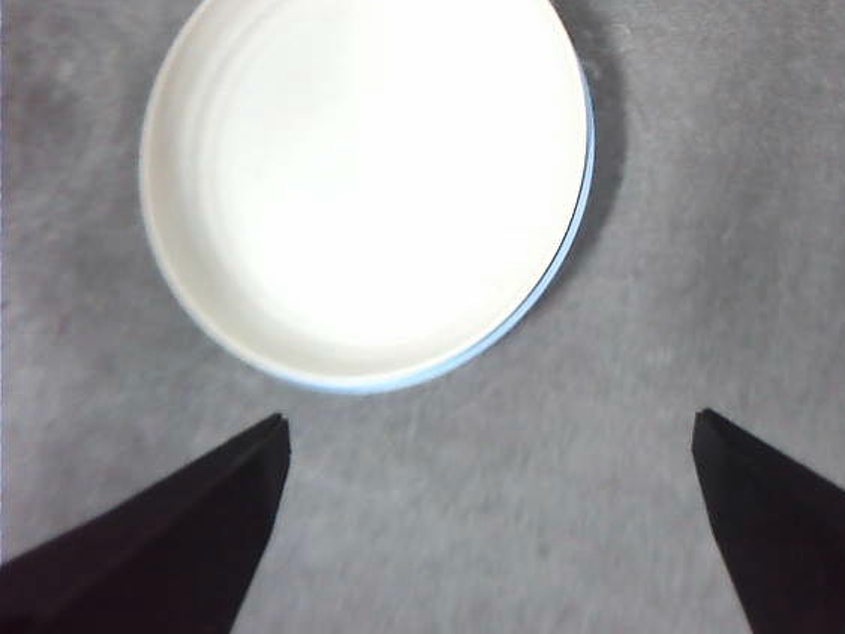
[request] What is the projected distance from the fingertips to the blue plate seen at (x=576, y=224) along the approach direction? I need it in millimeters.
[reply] 154 millimeters.
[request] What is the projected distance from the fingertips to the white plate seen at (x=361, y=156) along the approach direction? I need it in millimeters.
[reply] 214 millimeters.
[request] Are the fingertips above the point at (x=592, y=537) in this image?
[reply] Yes.
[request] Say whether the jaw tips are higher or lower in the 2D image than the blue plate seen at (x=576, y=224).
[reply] Lower.
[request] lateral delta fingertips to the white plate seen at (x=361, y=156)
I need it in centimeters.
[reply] 6.2 centimeters to the left.
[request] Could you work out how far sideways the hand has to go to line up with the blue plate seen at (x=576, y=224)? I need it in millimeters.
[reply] 33 millimeters to the right.
